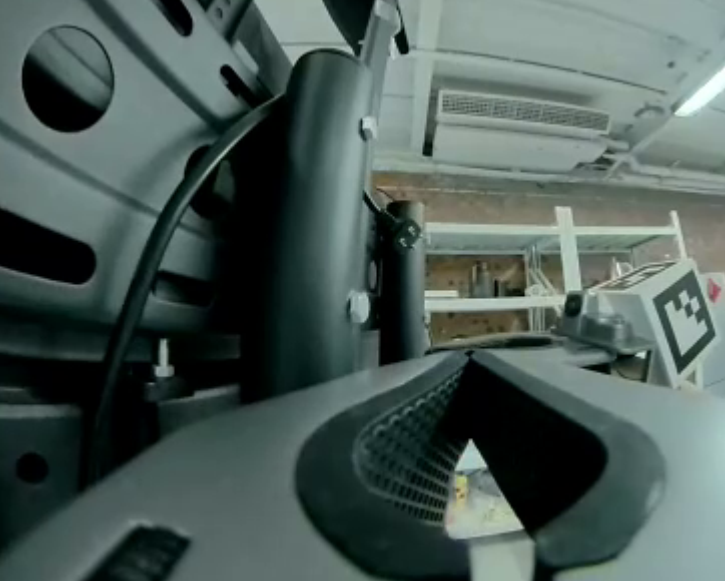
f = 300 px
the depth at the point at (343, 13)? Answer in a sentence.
The camera is 366mm from the point at (343, 13).
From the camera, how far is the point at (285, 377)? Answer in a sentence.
The point at (285, 377) sits about 120mm away.
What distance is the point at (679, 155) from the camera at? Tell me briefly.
About 1846mm.
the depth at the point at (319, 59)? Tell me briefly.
130mm, roughly.
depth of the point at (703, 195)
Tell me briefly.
1939mm from the camera.
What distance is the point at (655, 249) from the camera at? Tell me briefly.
Estimated at 1831mm.
